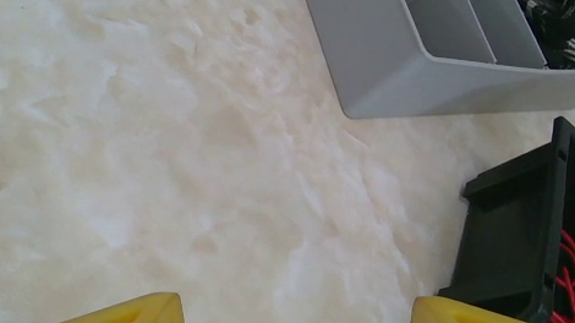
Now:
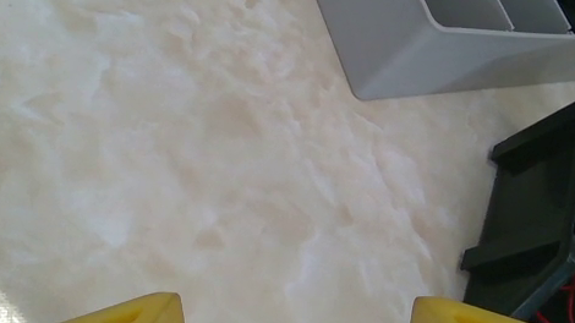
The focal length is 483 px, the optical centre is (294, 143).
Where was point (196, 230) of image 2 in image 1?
[192, 235]
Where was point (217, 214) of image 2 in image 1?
[212, 221]
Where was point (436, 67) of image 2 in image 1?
[422, 92]
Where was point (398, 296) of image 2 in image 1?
[378, 306]
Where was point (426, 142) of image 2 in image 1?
[408, 161]
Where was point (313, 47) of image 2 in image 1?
[308, 65]
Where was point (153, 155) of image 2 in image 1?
[154, 161]
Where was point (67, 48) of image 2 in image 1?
[76, 53]
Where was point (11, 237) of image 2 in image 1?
[16, 234]
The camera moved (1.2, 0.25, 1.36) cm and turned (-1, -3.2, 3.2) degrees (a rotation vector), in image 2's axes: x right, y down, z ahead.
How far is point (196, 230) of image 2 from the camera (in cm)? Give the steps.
Match in image 1: (192, 235)
Lens distortion: small
Corrected for the turn = (192, 235) rotated by (1, 3.2, -3.2) degrees = (225, 230)
Disparity in x = 225 - 196 = 29 px
Pixels from centre = 225 - 294 = -69 px
Depth = (focal length × move right - pixels from centre × move ahead) / disparity = (483 × 1.2 - (-69) × 1.36) / 29 = (579.6 - (-93.84)) / 29 = 673.44 / 29 = 23.2 cm
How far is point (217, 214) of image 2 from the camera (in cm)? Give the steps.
Match in image 1: (212, 221)
Lens distortion: small
Corrected for the turn = (212, 221) rotated by (1, 3.2, -3.2) degrees = (244, 215)
Disparity in x = 244 - 217 = 27 px
Pixels from centre = 244 - 294 = -50 px
Depth = (focal length × move right - pixels from centre × move ahead) / disparity = (483 × 1.2 - (-50) × 1.36) / 27 = (579.6 - (-68)) / 27 = 647.6 / 27 = 24.0 cm
